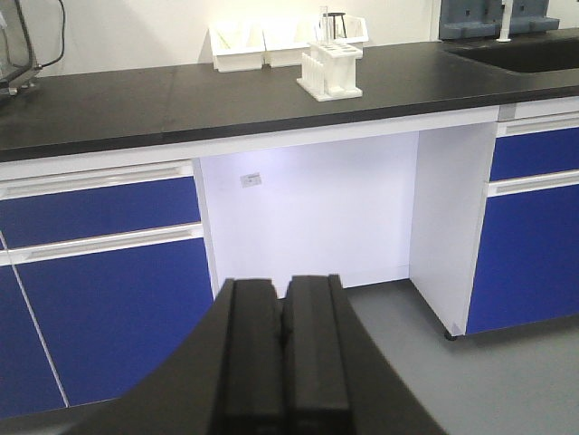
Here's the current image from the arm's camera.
1. Along the viewing direction, how far away is the spot at pixel x=416, y=260, in cm? Leave out the unit.
148.8
2. How much farther off is the spot at pixel x=220, y=14 than the spot at pixel x=202, y=223, in cm? Leave out the unit.
50.0
3. Looking at this photo, what's the depth of the spot at pixel x=543, y=187, in cm? Leave out the unit.
105.6
4. Is distance camera to the spot at pixel x=419, y=14 smaller than 70 centimetres? Answer yes or no.
No.
5. The spot at pixel x=220, y=14 and the spot at pixel x=419, y=14: distance, in cm? Leave out the unit.
69.0
6. Find the distance between the spot at pixel x=84, y=372 and the spot at pixel x=202, y=223. Use cm. Leave out the unit.
47.8
7. What's the distance between the spot at pixel x=80, y=414 and the spot at pixel x=416, y=260, in cm? Leave out the unit.
109.0
